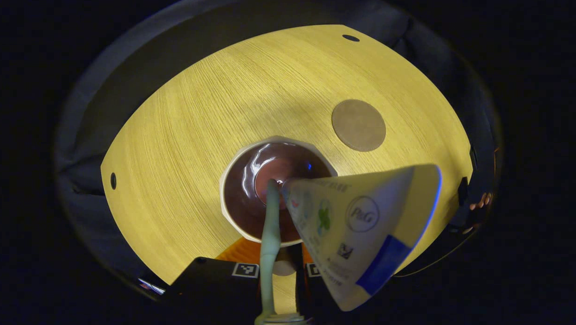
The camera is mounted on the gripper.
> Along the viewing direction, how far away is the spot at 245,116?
10 inches.
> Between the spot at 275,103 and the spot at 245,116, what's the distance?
2 inches.
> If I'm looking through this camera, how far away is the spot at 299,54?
10 inches.
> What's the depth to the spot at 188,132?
10 inches.
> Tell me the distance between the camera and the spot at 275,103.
10 inches.
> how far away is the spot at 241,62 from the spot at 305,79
6 inches.
